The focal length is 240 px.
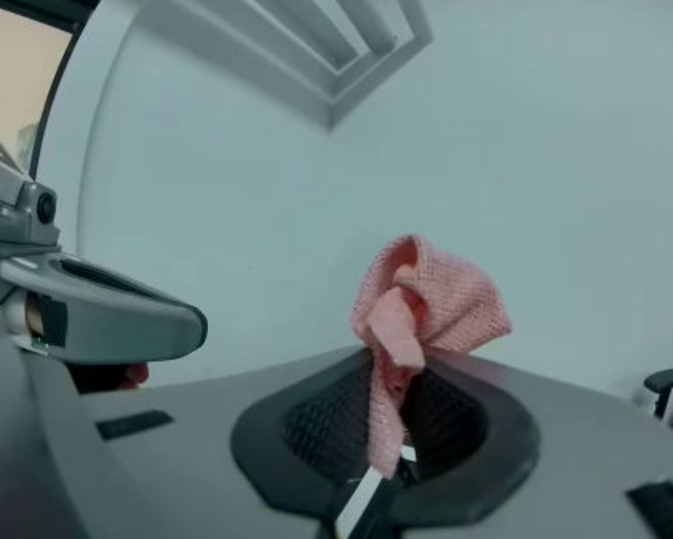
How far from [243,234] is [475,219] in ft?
2.720

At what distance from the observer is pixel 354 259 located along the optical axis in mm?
1087

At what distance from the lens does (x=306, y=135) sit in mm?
1004

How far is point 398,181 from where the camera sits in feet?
2.998

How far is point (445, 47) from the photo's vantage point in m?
0.702

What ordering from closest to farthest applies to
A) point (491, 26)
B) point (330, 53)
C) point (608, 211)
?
point (608, 211), point (491, 26), point (330, 53)

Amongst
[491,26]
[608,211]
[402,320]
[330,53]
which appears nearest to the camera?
[402,320]

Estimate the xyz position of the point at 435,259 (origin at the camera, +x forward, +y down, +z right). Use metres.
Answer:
(0.101, -0.004, 0.043)

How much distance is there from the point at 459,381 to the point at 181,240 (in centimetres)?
80.2

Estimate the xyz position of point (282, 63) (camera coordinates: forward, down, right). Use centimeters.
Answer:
(81.1, -83.7, -27.8)

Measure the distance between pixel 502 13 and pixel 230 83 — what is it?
3.843 feet

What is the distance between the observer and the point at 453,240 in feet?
2.669

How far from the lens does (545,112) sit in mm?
529

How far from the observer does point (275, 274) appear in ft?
3.245

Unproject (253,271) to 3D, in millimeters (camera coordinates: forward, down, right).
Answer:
(906, 10, -305)

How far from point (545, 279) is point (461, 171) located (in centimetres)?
50.2

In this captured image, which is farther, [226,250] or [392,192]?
[392,192]

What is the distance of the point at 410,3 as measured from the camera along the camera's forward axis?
22.55 inches

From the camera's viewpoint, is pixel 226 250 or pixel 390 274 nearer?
pixel 390 274

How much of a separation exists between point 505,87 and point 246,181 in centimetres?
103.8

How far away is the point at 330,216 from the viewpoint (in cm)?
114.8

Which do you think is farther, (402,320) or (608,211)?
(608,211)

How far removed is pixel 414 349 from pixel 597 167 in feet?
3.195
